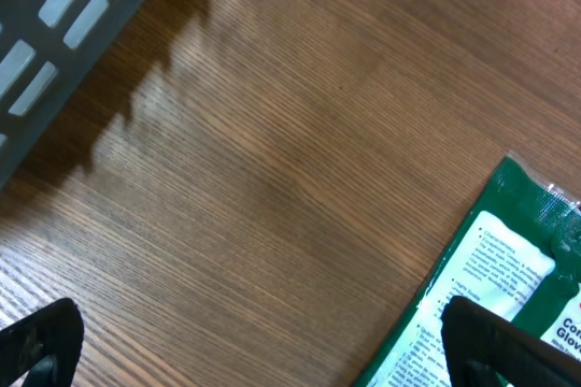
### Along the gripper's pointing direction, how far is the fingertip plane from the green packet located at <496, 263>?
Approximately 9.3 cm

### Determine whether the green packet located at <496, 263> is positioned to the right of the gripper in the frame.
Yes

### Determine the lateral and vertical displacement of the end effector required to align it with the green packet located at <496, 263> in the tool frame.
13.5 cm to the right and 5.3 cm down

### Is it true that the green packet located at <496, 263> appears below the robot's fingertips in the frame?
No

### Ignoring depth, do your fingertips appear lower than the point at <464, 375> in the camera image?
No

